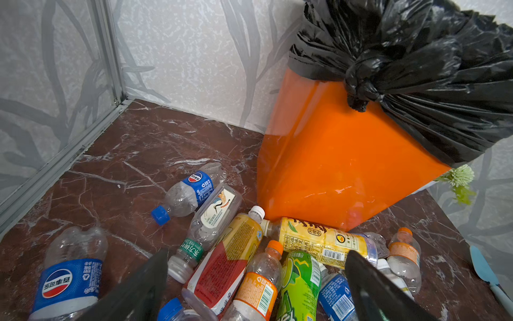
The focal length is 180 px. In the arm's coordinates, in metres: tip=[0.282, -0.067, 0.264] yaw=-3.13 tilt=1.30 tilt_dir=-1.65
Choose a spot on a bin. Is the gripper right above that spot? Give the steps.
Bin: pixel (333, 166)
Spot straight below the gripper: below the picture
Error right in the picture ≈ 0.141 m
Error up in the picture ≈ 0.155 m
Picture right, in the arm's axes = (cos(yaw), sin(yaw)) = (cos(-3.13), sin(-3.13)) = (-1.000, -0.012)
Picture up, in the arm's axes = (-sin(yaw), cos(yaw)) = (0.012, -1.000)
Move = error right × picture right + error up × picture up = 0.141 × (-1.000, -0.012) + 0.155 × (0.012, -1.000) = (-0.139, -0.157) m
Target = tip + move = (0.282, -0.067) + (-0.139, -0.157) = (0.143, -0.224) m
Distance to move = √((-0.139)² + (-0.157)²) = 0.210 m
Lined up (within 0.02 m)? 0.210 ≥ 0.02, so no
